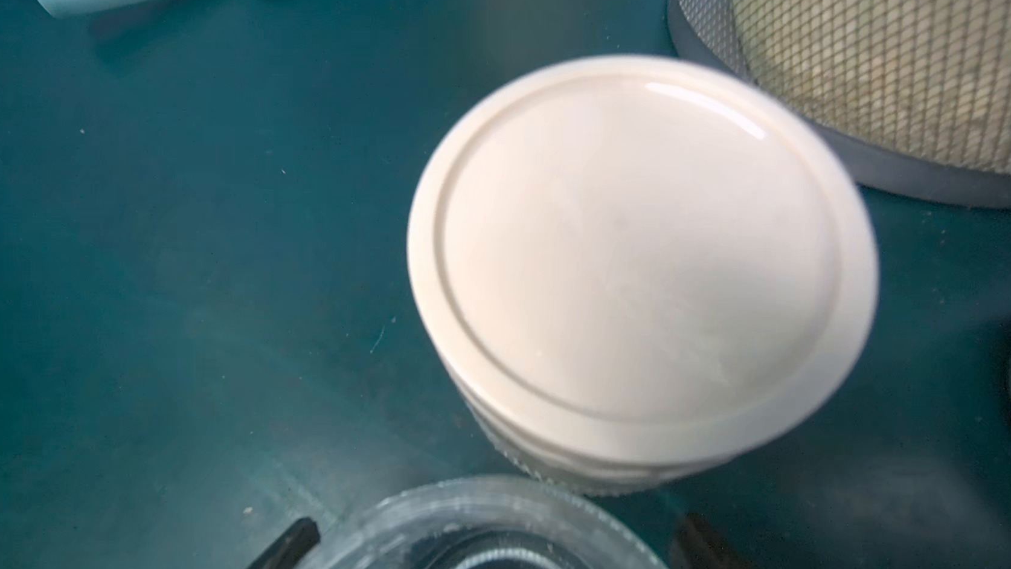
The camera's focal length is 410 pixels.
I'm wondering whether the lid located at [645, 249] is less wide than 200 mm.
yes
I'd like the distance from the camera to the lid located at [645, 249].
75 mm
